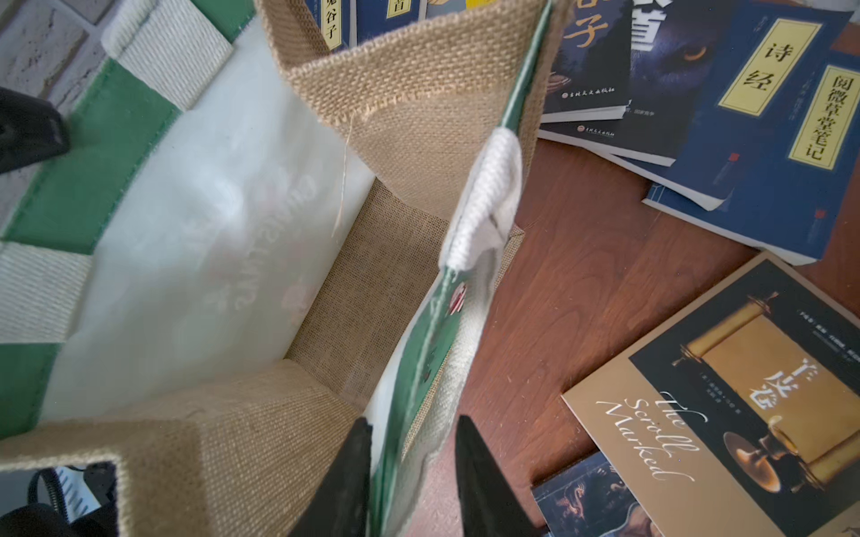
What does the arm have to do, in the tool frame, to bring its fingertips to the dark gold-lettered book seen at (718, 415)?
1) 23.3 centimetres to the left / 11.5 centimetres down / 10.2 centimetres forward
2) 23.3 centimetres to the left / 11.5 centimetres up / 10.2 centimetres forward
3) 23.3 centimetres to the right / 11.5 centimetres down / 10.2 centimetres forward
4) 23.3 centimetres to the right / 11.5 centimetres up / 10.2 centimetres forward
3) 23.3 centimetres to the right / 11.5 centimetres down / 10.2 centimetres forward
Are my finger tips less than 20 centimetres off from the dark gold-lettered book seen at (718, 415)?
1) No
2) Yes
1) No
